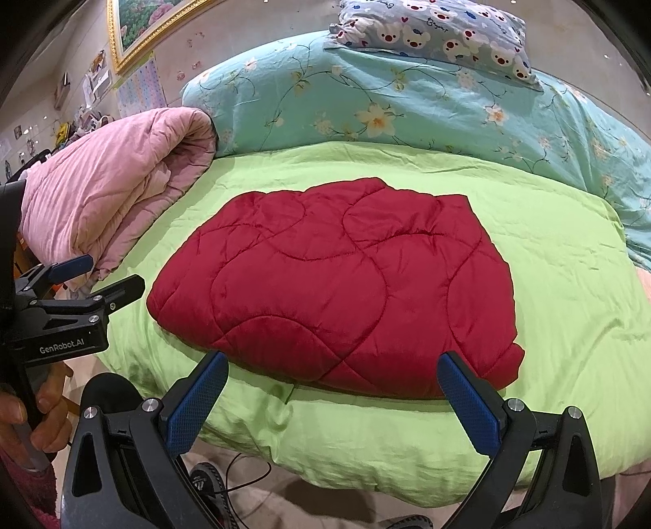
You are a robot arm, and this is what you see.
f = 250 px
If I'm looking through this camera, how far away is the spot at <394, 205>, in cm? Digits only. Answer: 33.0
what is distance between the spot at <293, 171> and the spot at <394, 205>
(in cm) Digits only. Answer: 39.7
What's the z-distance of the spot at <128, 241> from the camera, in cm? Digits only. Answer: 53.2
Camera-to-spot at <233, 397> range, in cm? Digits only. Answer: 28.1
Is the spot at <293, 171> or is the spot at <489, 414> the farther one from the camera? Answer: spot at <293, 171>
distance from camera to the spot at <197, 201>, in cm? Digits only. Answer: 64.6
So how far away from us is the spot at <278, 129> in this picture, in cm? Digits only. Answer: 64.1
